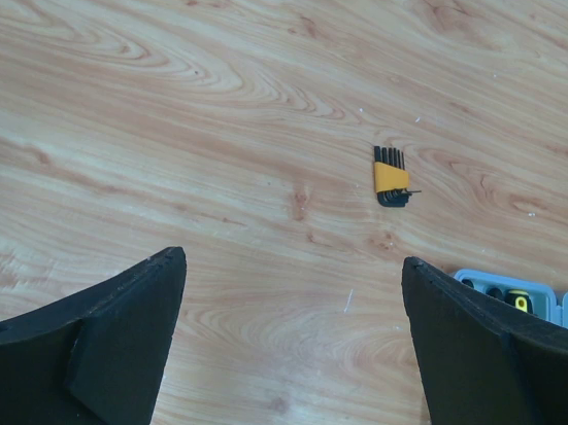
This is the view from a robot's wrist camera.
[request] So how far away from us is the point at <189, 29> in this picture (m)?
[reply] It's about 0.364 meters away.
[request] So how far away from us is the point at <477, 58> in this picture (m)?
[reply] It's about 0.448 meters away.
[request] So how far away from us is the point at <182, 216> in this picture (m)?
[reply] It's about 0.333 meters away.
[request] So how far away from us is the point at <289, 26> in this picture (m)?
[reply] It's about 0.392 meters away.
